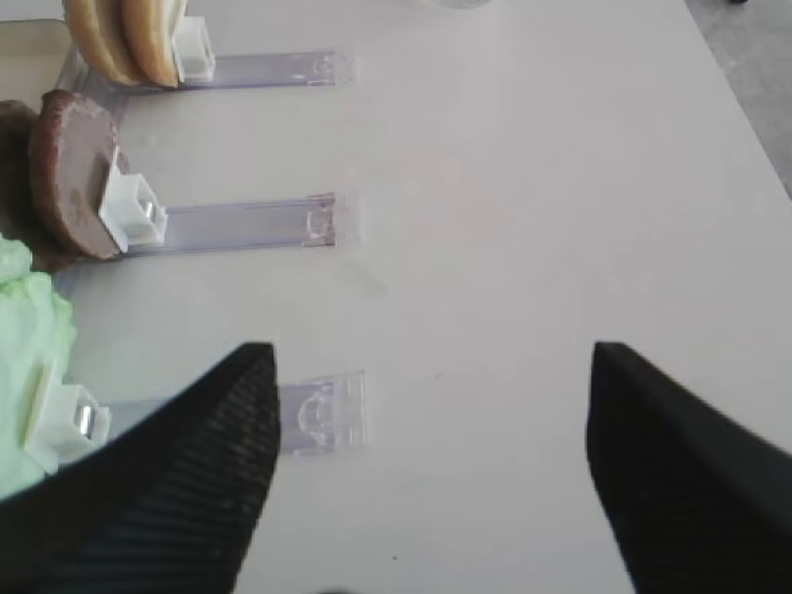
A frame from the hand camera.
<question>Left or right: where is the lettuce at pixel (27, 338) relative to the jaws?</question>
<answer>My answer: left.</answer>
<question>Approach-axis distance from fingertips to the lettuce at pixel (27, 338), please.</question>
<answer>121 mm or so.</answer>
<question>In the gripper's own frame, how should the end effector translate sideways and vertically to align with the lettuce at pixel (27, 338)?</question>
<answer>Shift 155 mm to the left and 57 mm down.</answer>
